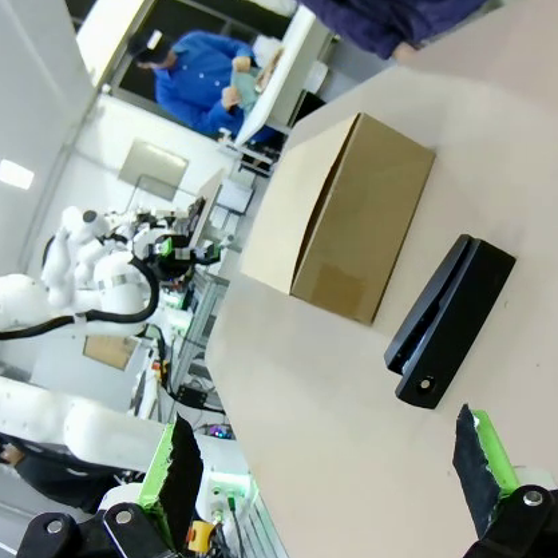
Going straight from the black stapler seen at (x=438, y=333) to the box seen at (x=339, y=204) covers 17 centimeters.
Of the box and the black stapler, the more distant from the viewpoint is the box.
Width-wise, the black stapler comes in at 5 centimeters.
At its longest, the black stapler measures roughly 12 centimeters.
